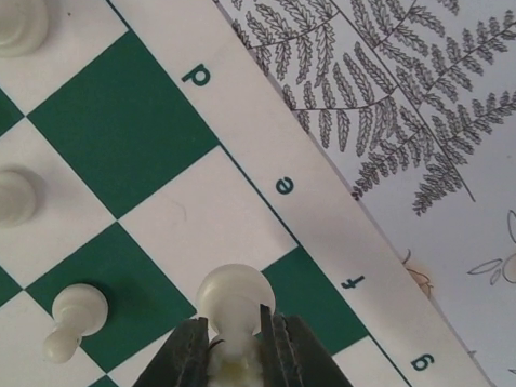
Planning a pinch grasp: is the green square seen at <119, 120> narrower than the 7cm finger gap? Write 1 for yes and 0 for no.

1

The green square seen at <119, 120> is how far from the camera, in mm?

I'd estimate 123mm.

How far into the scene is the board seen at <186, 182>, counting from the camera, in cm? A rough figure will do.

Depth: 13cm.

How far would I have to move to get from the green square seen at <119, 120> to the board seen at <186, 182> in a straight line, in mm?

About 24mm.

